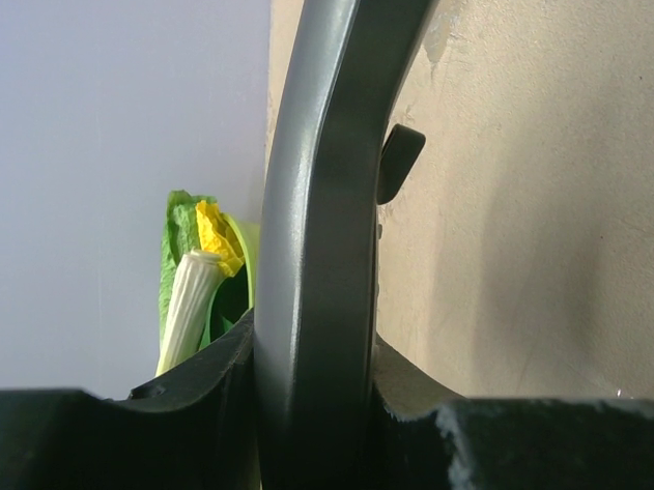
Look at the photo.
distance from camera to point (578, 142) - 152 mm.
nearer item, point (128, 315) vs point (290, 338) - Point (290, 338).
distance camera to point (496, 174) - 192 mm.
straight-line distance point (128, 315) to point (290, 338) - 584 mm.
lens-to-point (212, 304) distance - 369 mm.
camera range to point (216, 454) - 60 mm.
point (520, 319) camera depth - 177 mm.
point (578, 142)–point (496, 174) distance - 42 mm.
